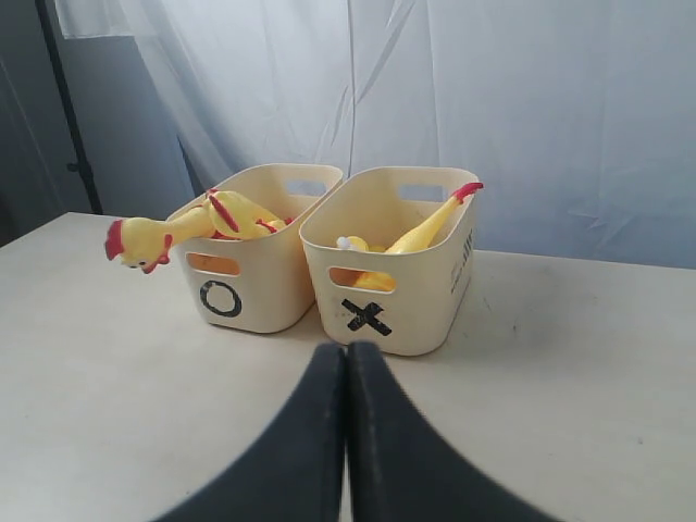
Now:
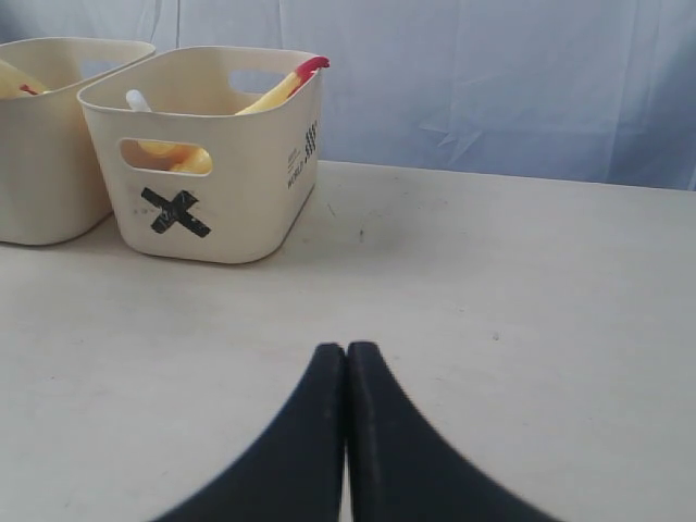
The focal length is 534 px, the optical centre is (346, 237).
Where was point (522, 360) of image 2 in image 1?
[663, 464]
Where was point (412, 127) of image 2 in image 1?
[561, 213]
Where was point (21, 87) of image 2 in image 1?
[257, 221]
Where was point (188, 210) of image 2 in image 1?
[375, 316]
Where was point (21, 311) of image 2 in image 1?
[262, 390]
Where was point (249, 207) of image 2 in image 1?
[422, 314]
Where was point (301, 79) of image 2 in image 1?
[461, 202]
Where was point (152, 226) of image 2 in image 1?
[348, 326]
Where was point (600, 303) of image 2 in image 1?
out of view
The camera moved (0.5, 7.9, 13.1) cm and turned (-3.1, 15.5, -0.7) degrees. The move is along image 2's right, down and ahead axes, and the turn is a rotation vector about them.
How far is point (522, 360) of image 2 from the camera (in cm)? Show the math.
Match in image 1: (663, 464)
Lens distortion: small
Corrected for the turn = (663, 464) rotated by (3.1, -15.5, 0.7) degrees = (485, 411)
Disparity in y = 411 - 360 = 51 px
Pixels from centre = 411 - 237 = 174 px
Depth = (focal length × move down - pixels from centre × move ahead) / disparity = (534 × 7.9 - 174 × 13.1) / 51 = (4218.6 - 2279.4) / 51 = 1939.2 / 51 = 38.0 cm
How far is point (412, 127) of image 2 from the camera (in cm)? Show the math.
Match in image 1: (561, 213)
Lens distortion: small
Corrected for the turn = (561, 213) rotated by (3.1, -15.5, 0.7) degrees = (407, 188)
Disparity in y = 188 - 127 = 61 px
Pixels from centre = 188 - 237 = -49 px
Depth = (focal length × move down - pixels from centre × move ahead) / disparity = (534 × 7.9 - (-49) × 13.1) / 61 = (4218.6 - (-641.9)) / 61 = 4860.5 / 61 = 79.7 cm
